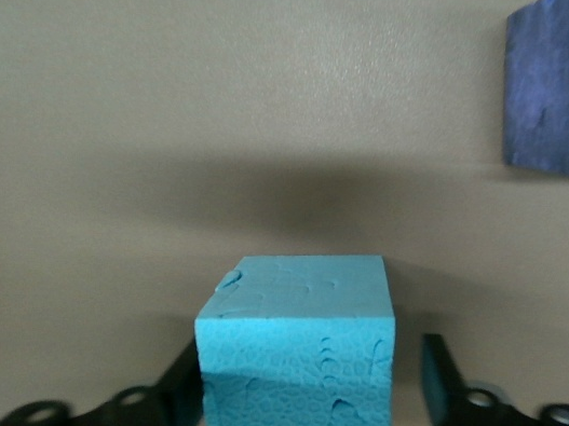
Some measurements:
[request] What distance lies between the block near column 294, row 331 and the tips of the gripper?
[A] 5 centimeters [B] 2 centimeters
[reply] A
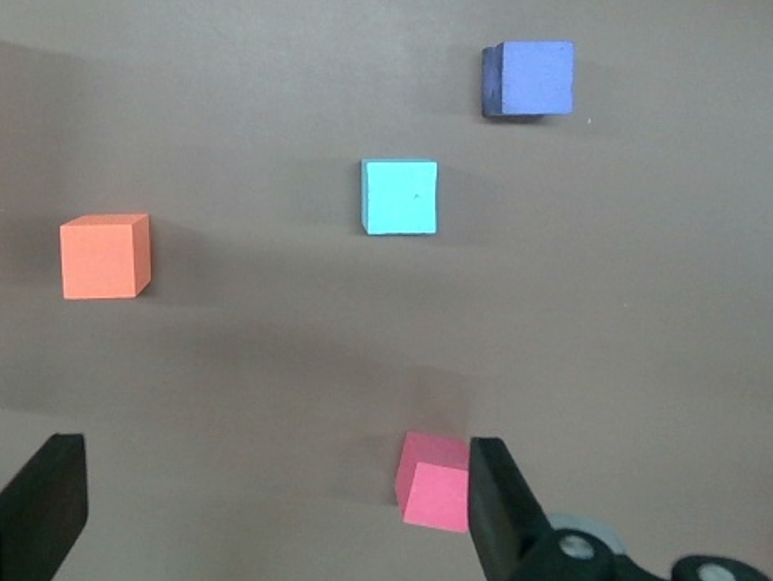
[request] What distance lies between the red block near column 434, row 467 and the tips of the gripper?
[A] 45 centimeters [B] 73 centimeters
[reply] A
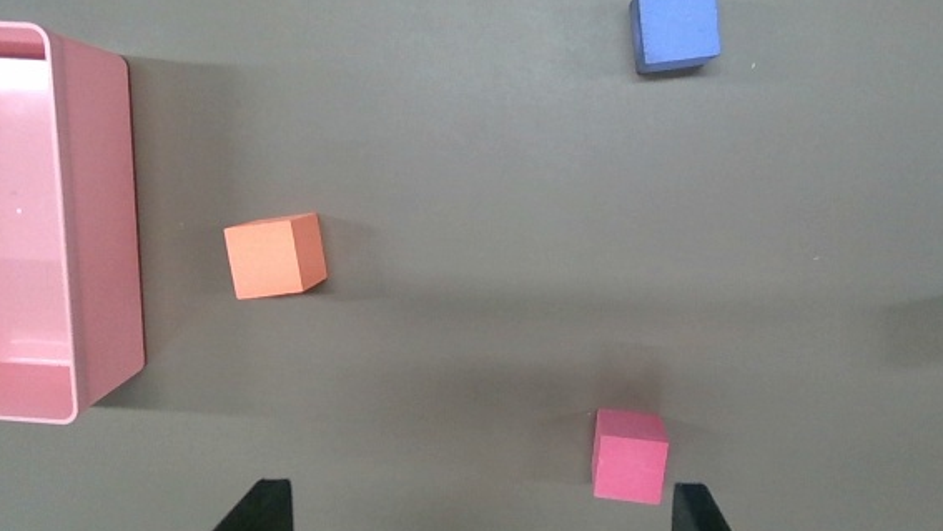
[request] What distance lies between the blue block near column 674, row 14 and the tips of the gripper?
[A] 43 centimeters [B] 28 centimeters
[reply] A
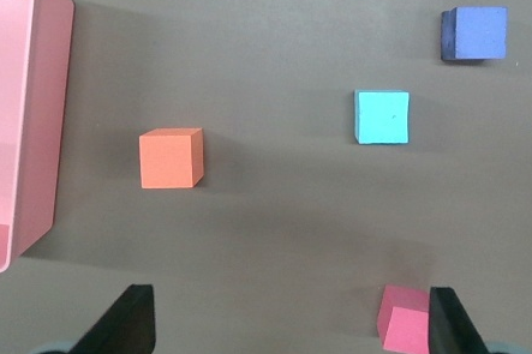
[request] What distance lies between the blue block near column 380, row 109 and the tips of the gripper?
[A] 13 centimeters [B] 39 centimeters [C] 23 centimeters [D] 66 centimeters
[reply] B
